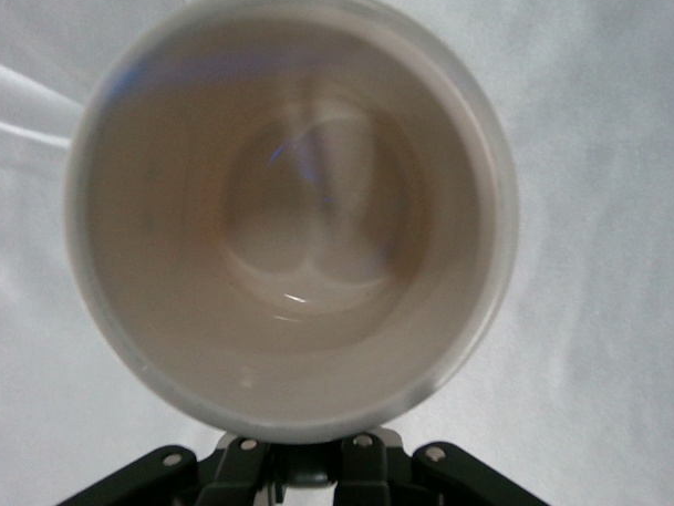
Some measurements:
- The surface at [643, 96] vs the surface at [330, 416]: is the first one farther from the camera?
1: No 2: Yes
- 2: Yes
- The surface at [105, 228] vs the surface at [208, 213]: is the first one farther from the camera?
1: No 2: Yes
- 1: No
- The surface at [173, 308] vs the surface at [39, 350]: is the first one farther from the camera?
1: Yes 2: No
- 2: No
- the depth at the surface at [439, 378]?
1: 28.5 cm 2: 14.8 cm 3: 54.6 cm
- 2: 14.8 cm
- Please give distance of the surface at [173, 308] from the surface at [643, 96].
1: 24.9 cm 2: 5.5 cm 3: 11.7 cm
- 1: 24.9 cm
